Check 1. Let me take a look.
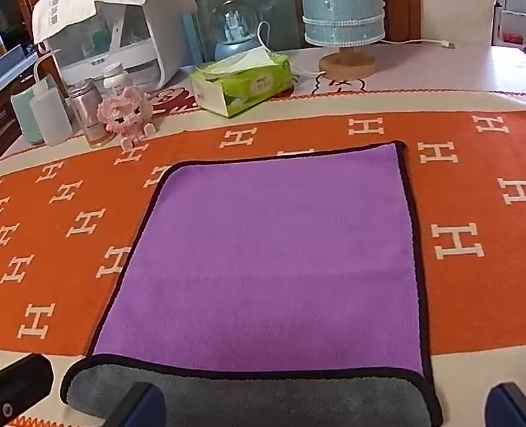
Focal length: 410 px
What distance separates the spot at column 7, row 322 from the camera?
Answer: 398 mm
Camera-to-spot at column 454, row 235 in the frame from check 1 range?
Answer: 356 mm
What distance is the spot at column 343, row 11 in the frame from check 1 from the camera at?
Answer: 570 mm
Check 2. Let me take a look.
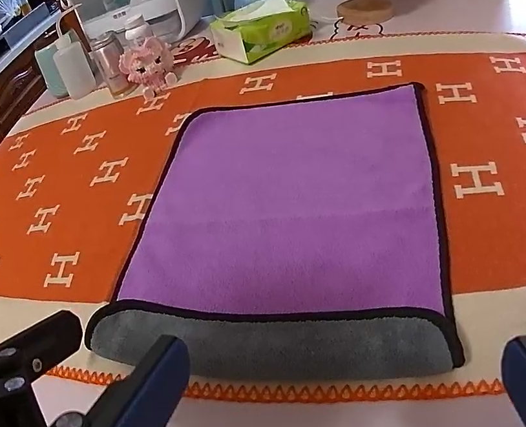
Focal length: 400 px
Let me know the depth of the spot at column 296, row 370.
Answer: 258 mm
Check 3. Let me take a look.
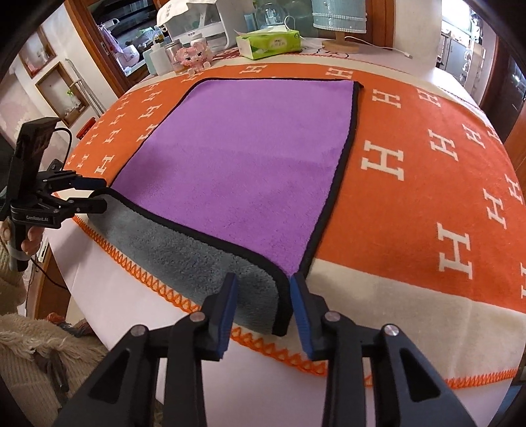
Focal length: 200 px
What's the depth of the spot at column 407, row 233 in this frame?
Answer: 136 mm
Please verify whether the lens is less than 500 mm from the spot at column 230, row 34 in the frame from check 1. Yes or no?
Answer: No
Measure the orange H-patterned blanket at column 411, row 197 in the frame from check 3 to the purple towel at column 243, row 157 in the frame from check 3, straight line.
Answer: 169 mm
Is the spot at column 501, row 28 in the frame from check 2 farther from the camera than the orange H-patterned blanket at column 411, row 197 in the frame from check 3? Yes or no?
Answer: Yes
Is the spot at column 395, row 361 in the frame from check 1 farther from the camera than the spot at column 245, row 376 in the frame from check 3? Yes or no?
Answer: Yes
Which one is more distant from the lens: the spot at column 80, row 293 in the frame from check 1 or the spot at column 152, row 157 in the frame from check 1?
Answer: The spot at column 152, row 157 in the frame from check 1
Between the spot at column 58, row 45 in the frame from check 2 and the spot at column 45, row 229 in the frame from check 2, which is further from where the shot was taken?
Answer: The spot at column 58, row 45 in the frame from check 2
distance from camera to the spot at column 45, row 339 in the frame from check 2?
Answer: 137 mm
